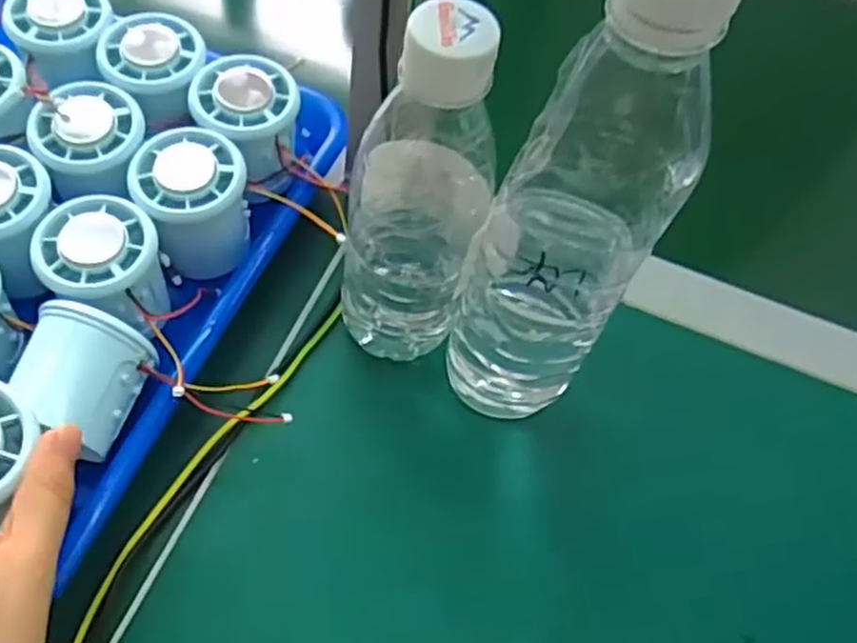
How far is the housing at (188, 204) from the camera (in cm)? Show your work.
Endpoints: (188, 127), (188, 280)
Real size ≈ 7.9 cm
Size in the image = 280 - 127 = 153 px
Focal length ≈ 750 px
Distance from the camera = focal length × real size / size in the image = 750 × 7.9 / 153 = 38.7 cm
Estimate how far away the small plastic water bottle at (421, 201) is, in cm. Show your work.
Endpoints: (482, 4), (366, 352)
Real size ≈ 16.1 cm
Size in the image = √((482 - 366)² + (352 - 4)²) = 367 px
Distance from the camera = focal length × real size / size in the image = 750 × 16.1 / 367 = 32.9 cm
